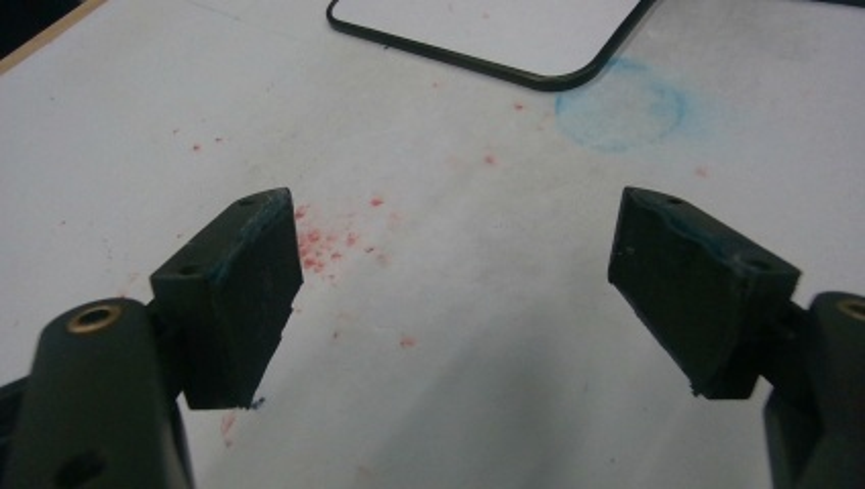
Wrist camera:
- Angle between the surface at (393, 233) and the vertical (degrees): 90
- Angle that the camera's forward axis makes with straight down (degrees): 34
